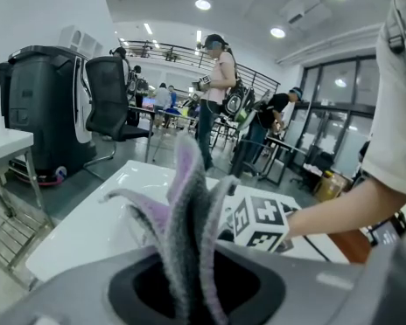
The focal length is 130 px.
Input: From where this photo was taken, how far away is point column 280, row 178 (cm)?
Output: The estimated depth of point column 280, row 178 from the camera is 231cm.
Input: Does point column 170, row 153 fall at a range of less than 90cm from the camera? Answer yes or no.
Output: no
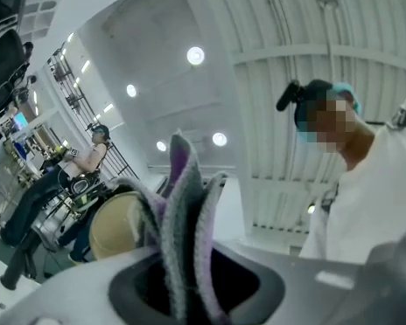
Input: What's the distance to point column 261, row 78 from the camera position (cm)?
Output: From the viewpoint of this photo, point column 261, row 78 is 141cm away.
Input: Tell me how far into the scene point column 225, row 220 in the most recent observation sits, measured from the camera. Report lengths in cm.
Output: Point column 225, row 220 in the most recent observation has a depth from the camera of 385cm.
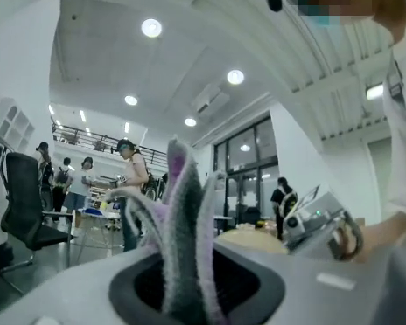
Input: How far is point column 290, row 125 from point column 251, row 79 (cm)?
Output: A straight line from point column 290, row 125 to point column 251, row 79 would be 221cm long.
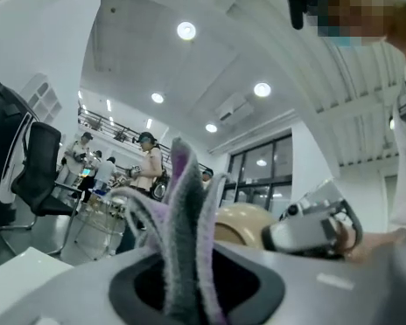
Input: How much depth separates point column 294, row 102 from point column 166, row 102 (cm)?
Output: The range offset of point column 166, row 102 beyond point column 294, row 102 is 465cm.
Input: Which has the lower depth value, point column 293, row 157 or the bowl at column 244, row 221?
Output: Of the two, point column 293, row 157 and the bowl at column 244, row 221, the one nearest the camera is the bowl at column 244, row 221.
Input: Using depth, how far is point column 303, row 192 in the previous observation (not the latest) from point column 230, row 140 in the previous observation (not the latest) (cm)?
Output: As the crow flies, point column 303, row 192 in the previous observation (not the latest) to point column 230, row 140 in the previous observation (not the latest) is 409cm.
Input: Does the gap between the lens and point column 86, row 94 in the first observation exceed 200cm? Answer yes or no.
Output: no
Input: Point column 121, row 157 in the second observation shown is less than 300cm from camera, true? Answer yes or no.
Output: no
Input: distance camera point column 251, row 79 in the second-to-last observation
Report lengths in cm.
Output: From the lens, point column 251, row 79 in the second-to-last observation is about 441cm away.
